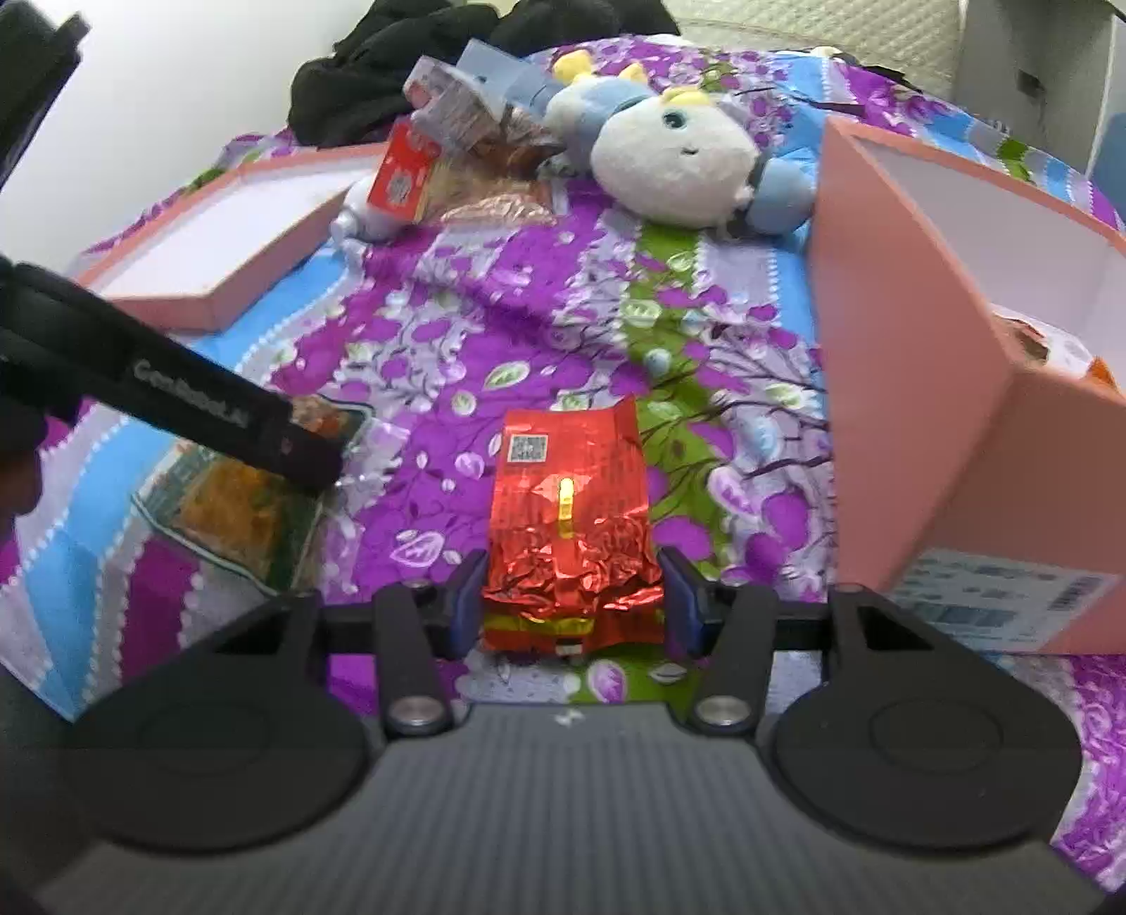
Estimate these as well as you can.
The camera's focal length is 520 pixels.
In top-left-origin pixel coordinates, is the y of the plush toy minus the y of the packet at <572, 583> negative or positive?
negative

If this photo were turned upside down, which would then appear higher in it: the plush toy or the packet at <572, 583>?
the packet

